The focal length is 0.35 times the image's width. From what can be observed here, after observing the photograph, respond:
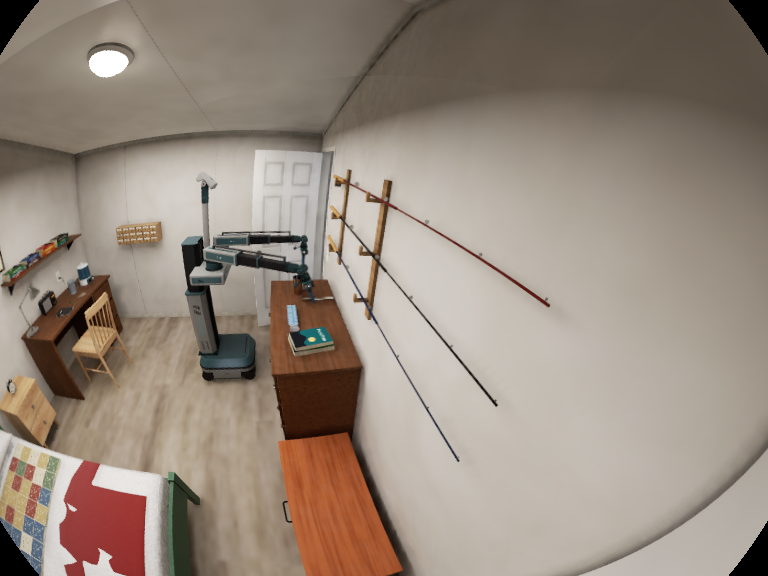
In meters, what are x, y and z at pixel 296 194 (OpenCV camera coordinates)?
(-0.912, -0.975, 2.608)

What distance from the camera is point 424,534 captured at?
0.755 metres

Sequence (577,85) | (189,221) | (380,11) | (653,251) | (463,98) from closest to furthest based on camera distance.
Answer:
(653,251)
(577,85)
(463,98)
(380,11)
(189,221)

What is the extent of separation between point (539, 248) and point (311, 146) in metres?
2.824

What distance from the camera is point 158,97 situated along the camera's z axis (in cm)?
109.5

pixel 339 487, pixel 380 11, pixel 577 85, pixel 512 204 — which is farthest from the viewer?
pixel 339 487

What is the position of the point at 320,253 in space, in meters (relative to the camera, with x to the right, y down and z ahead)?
(-0.749, -0.407, 3.115)

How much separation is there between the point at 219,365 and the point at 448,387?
2246mm

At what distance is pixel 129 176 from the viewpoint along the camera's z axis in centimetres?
187.8

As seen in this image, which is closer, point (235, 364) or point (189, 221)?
point (235, 364)

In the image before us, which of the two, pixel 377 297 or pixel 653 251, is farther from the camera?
pixel 377 297

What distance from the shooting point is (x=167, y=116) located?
4.769ft

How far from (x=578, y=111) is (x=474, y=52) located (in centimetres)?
37.0

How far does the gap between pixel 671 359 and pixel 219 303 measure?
146.93 inches

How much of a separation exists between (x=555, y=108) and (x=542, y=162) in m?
0.107

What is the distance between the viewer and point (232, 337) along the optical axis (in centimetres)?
240.6

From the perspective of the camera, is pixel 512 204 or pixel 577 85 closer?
pixel 577 85

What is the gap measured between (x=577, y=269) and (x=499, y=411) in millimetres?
333

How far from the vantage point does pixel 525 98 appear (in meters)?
0.381

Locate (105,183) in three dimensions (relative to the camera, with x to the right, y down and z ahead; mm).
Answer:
(-3205, -1203, 1747)

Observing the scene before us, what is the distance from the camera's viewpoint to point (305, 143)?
100.24 inches

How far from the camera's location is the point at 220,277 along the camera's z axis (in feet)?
5.596

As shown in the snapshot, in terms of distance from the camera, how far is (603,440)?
0.270 meters
